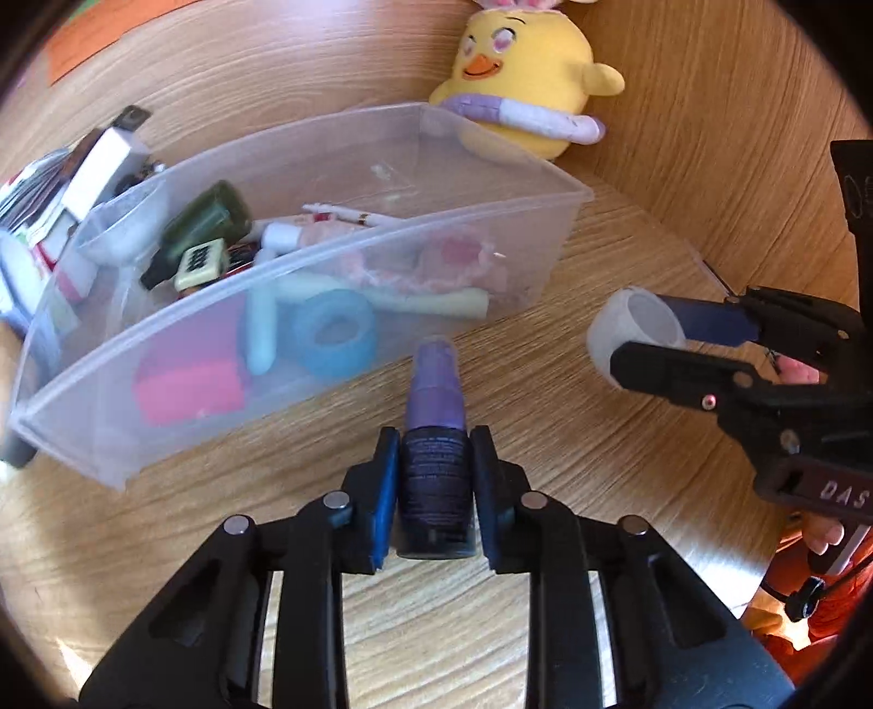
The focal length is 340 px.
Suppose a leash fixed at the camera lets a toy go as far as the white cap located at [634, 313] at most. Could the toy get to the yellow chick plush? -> no
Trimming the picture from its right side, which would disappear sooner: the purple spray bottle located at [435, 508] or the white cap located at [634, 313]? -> the white cap
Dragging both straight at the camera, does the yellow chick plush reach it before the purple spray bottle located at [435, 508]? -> no
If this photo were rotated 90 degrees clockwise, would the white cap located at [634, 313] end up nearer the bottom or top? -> bottom
